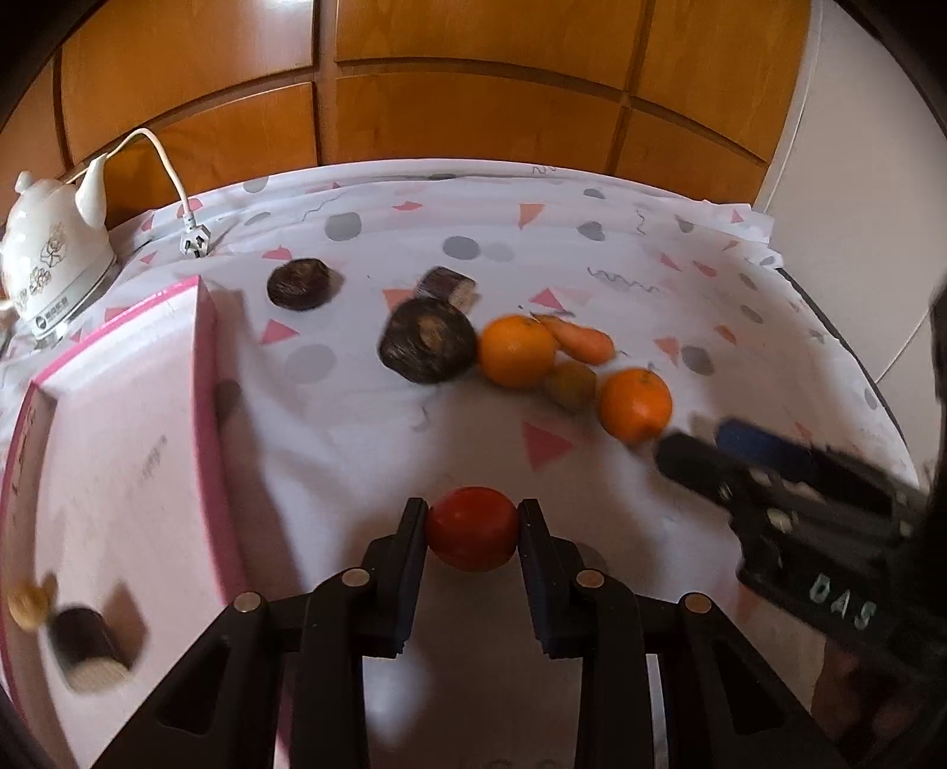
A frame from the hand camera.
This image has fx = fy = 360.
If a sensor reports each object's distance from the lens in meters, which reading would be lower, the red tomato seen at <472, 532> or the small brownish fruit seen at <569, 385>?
The red tomato

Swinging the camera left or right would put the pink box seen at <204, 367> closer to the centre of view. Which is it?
Left

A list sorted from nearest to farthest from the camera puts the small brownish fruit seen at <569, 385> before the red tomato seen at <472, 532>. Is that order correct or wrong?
Wrong

